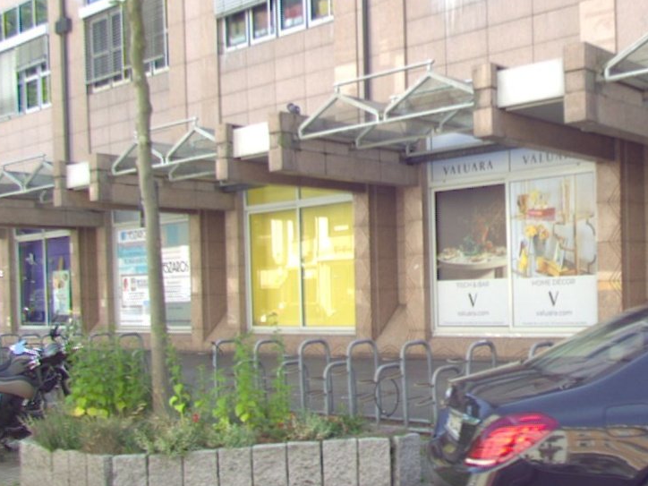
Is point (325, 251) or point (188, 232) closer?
point (325, 251)

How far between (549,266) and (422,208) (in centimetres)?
282

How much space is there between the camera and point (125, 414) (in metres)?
8.45

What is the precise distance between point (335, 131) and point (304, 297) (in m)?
6.15

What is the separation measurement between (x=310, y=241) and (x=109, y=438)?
41.9 ft

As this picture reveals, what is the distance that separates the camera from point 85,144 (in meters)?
24.1

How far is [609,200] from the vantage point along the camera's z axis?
529 inches

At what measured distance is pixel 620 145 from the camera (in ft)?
44.1

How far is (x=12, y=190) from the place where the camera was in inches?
882

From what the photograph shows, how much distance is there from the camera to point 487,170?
15386 mm

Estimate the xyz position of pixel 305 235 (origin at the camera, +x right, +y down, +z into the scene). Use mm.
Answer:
(-350, -142, 19648)

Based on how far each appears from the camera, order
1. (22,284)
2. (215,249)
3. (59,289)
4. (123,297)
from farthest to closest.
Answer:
(22,284) > (59,289) > (123,297) > (215,249)

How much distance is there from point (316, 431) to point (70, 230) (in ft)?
63.9

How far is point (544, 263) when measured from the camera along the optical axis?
14.5 m

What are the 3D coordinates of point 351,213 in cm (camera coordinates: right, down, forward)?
(61, -59, 1874)

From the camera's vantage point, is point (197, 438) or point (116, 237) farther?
point (116, 237)

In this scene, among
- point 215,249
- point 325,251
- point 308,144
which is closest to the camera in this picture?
point 308,144

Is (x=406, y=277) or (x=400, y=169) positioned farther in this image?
(x=406, y=277)

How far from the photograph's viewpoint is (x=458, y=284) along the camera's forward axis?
15.9 m

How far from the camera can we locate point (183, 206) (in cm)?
1939

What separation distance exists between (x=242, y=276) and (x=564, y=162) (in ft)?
27.8

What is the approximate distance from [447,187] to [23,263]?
1665 cm

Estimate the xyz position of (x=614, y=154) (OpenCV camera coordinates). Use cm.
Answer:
(447, -135, 1338)
